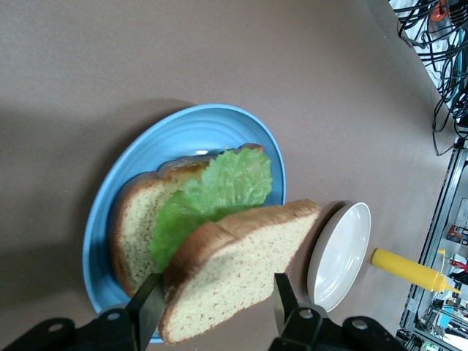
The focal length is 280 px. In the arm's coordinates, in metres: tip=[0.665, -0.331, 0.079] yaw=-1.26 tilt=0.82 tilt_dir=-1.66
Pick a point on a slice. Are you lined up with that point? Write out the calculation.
Slice: pixel (218, 274)
Where the gripper would land if lowered vertically: (204, 275)
Error right in the picture: about 0.011 m
Error up in the picture: about -0.006 m
Picture right, in the arm's axes = (cos(yaw), sin(yaw)) = (cos(-1.26), sin(-1.26)) = (0.306, -0.952)
Picture up, in the arm's axes = (-sin(yaw), cos(yaw)) = (0.952, 0.306)
Move = error right * picture right + error up * picture up = 0.011 * (0.306, -0.952) + (-0.006) * (0.952, 0.306) = (-0.002, -0.012) m
New position = tip + move = (0.665, -0.331) + (-0.002, -0.012) = (0.663, -0.343) m
Length of the move = sqrt((-0.002)^2 + (-0.012)^2) = 0.012 m
Lined up (within 0.02 m)? 0.012 < 0.02, so yes
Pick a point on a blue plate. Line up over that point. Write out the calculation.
Blue plate: pixel (212, 128)
Where the gripper would land if lowered vertically: (204, 275)
Error right in the picture: about 0.065 m
Error up in the picture: about 0.073 m
Picture right, in the arm's axes = (cos(yaw), sin(yaw)) = (cos(-1.26), sin(-1.26)) = (0.306, -0.952)
Picture up, in the arm's axes = (-sin(yaw), cos(yaw)) = (0.952, 0.306)
Move = error right * picture right + error up * picture up = 0.065 * (0.306, -0.952) + 0.073 * (0.952, 0.306) = (0.089, -0.040) m
New position = tip + move = (0.665, -0.331) + (0.089, -0.040) = (0.754, -0.371) m
Length of the move = sqrt(0.089^2 + (-0.040)^2) = 0.098 m
Lined up to begin with (within 0.02 m)? 0.098 >= 0.02, so no
